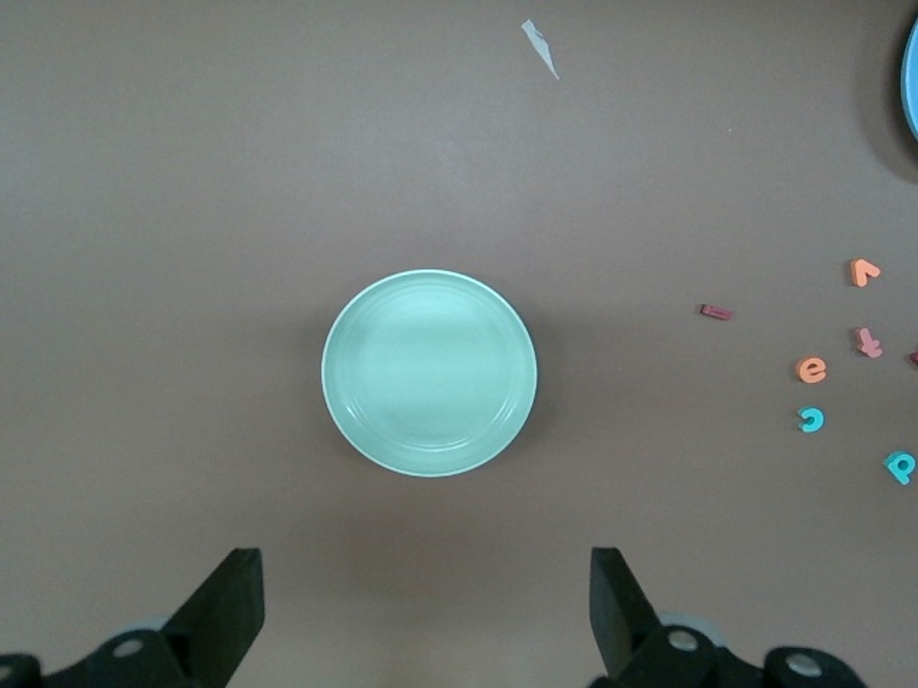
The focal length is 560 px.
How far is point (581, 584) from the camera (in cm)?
58.6
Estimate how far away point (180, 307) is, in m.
0.517
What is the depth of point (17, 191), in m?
0.492
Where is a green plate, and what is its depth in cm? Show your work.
Pixel: (428, 359)
Edges: (322, 373), (535, 373)
Size in pixels = 535 − 322 = 213 px
Actual size ≈ 19.5 cm
Depth = focal length × actual size ÷ size in pixels = 560 × 19.5 ÷ 213 = 51.3 cm
